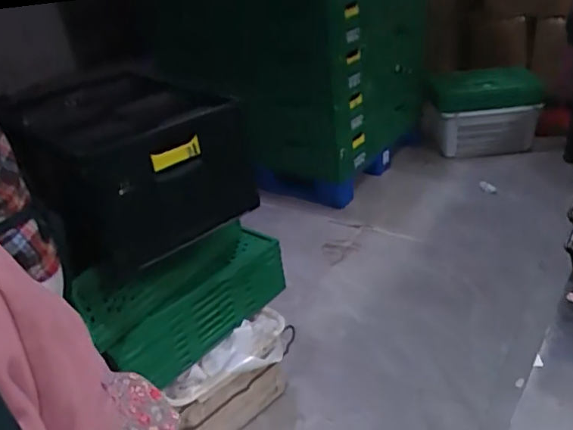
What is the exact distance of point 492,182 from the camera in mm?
2773

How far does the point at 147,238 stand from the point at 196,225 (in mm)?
104

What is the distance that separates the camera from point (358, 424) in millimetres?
1708

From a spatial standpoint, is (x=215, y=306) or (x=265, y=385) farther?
(x=265, y=385)

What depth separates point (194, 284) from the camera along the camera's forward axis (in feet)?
5.242

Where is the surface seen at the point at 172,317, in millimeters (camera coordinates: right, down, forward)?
(-307, 279, 1499)

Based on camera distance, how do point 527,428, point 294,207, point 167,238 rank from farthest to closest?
point 294,207 → point 167,238 → point 527,428

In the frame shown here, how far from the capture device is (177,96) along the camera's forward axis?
1325 mm

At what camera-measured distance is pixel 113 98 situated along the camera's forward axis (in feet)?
4.809

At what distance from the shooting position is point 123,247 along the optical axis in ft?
3.913

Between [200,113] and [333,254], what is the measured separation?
1.321 metres

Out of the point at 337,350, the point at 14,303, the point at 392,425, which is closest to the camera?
the point at 14,303

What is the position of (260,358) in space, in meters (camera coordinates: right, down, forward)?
(-0.075, 0.412, 1.566)

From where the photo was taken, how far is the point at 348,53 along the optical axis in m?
2.235

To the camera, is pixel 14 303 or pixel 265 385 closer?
pixel 14 303

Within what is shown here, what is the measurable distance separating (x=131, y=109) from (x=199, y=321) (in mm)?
603

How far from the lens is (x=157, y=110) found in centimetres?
135.3

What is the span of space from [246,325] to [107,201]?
2.060ft

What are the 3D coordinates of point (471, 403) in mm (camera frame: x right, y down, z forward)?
(573, 584, 1640)

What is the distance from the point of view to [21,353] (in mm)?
239

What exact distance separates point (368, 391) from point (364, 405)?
0.162 feet

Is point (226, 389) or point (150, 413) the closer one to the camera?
point (150, 413)

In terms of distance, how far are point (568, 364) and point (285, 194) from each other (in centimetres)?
226.0
